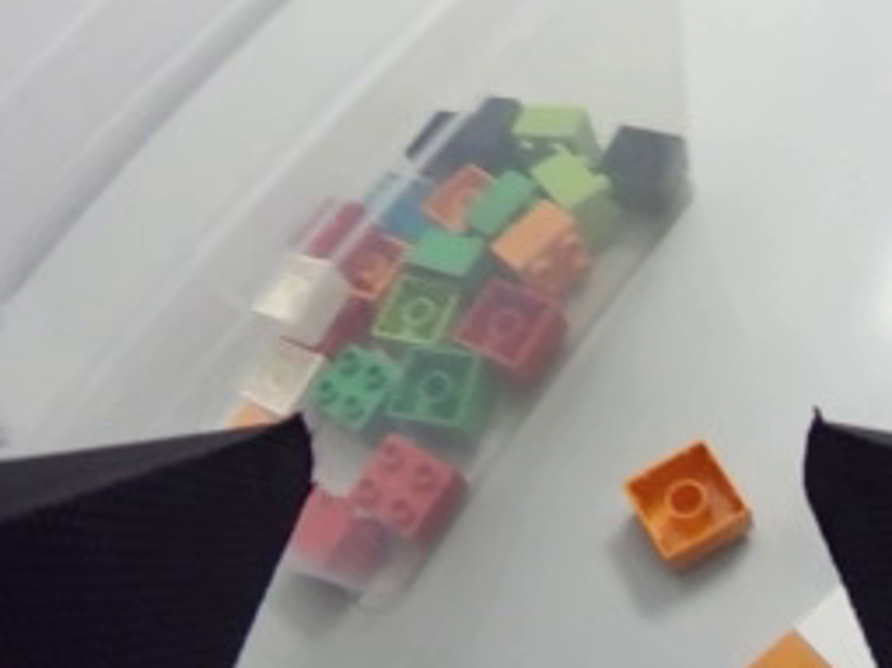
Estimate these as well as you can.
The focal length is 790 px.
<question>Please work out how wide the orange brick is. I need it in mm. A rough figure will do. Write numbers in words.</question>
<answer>thirty-five millimetres</answer>
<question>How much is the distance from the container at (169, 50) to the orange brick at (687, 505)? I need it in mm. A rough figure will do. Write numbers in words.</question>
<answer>two hundred sixty-three millimetres</answer>
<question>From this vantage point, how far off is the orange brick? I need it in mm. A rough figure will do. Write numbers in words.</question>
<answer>two hundred fifty-three millimetres</answer>
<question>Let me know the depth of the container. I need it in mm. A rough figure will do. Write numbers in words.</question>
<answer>two hundred ninety millimetres</answer>
